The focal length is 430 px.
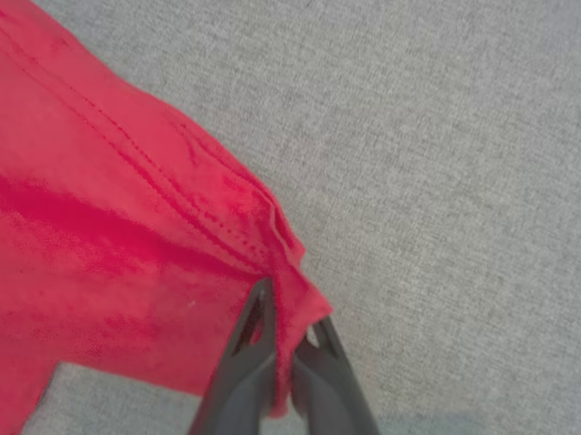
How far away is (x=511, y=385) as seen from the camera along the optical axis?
0.155 metres

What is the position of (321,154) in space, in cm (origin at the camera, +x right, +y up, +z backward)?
(1.1, 2.3, -15.8)

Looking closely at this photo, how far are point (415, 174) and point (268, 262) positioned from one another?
6.7 centimetres

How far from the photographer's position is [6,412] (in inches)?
5.16

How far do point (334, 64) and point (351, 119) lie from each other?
0.022m

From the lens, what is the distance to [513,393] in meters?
0.155

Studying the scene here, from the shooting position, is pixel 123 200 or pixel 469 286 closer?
pixel 123 200

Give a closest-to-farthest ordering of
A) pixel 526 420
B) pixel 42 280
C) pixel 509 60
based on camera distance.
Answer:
pixel 42 280, pixel 526 420, pixel 509 60

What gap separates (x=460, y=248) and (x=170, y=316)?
108 mm

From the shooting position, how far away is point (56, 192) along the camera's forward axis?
13.5 cm

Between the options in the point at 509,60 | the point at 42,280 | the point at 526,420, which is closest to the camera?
the point at 42,280

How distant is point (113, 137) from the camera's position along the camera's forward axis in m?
0.140

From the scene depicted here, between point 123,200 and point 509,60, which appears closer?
point 123,200

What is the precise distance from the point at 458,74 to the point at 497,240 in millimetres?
67

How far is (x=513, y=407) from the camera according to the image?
0.154m

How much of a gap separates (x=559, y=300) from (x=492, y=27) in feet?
0.369

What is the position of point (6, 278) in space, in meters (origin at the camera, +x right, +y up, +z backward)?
(-0.094, -0.020, -0.132)

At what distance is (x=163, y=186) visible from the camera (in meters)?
0.137

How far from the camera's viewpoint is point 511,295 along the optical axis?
16.1 centimetres

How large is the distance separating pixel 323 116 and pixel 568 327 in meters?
0.123

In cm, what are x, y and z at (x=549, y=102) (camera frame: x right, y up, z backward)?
(10.4, 4.6, -17.7)

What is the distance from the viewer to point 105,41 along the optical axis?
154mm
